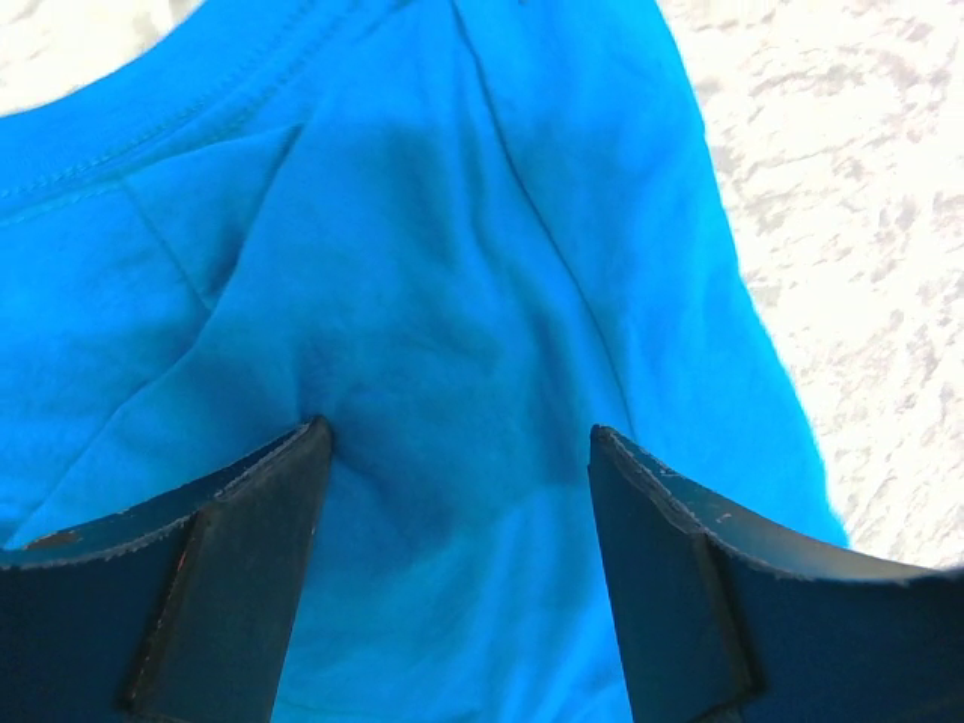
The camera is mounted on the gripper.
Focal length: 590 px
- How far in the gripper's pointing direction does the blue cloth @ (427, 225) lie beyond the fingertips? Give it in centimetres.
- 4.6cm
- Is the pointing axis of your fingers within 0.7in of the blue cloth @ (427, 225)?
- No
